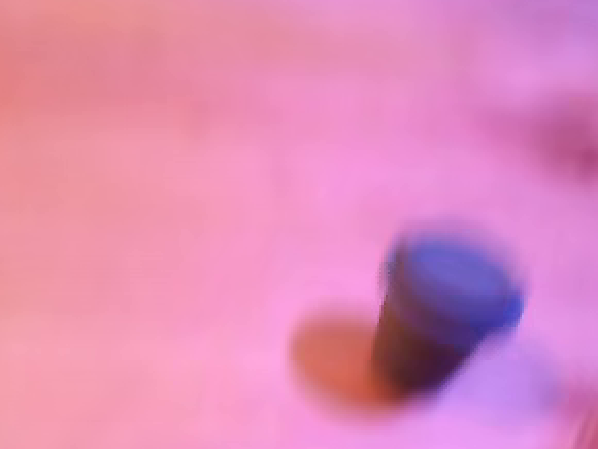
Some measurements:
> Estimate the depth separation of the point at (83, 99) relative to the point at (124, 441). Use mm.
Subtracting the depth of the point at (124, 441) from that of the point at (83, 99) gives 100 millimetres.
> How far into the scene is the point at (419, 46), counting from the camera, in mm?
The camera is separated from the point at (419, 46) by 408 millimetres.
> Now determine: the point at (254, 217) or the point at (485, 38), which is farther from the camera?
Out of the point at (254, 217) and the point at (485, 38), the one further from the camera is the point at (485, 38).
